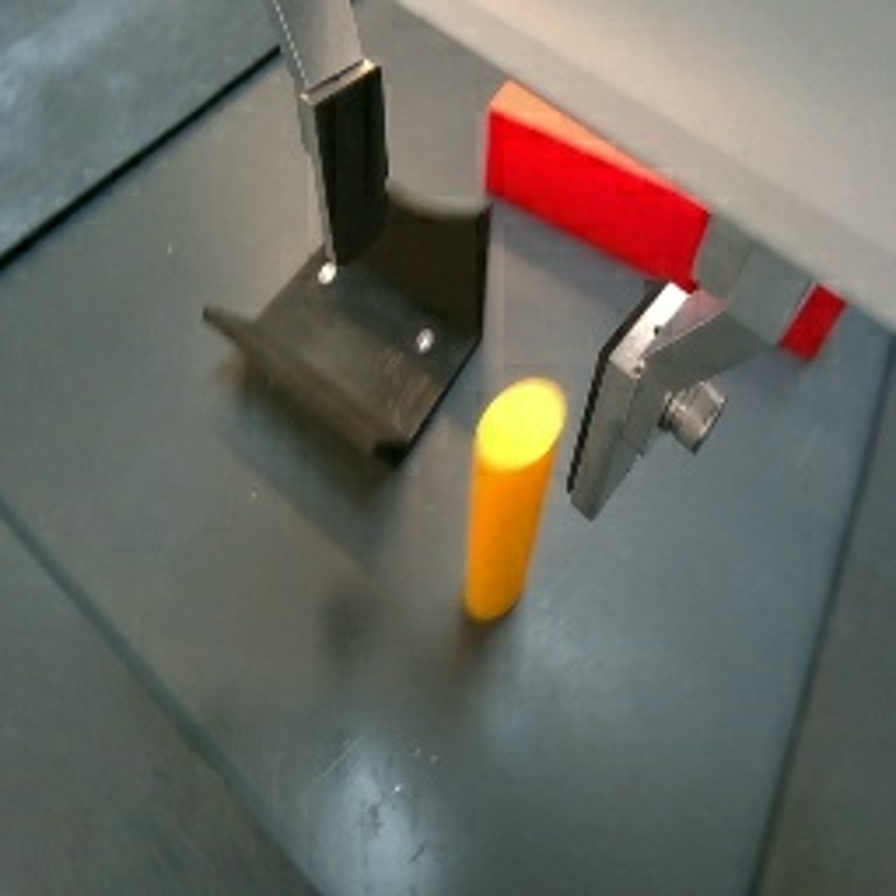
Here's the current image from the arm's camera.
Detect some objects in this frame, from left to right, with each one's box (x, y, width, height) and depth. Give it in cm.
- black curved metal bracket: [203, 192, 287, 266]; 32.7 cm
- yellow cylinder: [466, 378, 101, 245]; 18.4 cm
- red rectangular block: [486, 84, 358, 276]; 35.9 cm

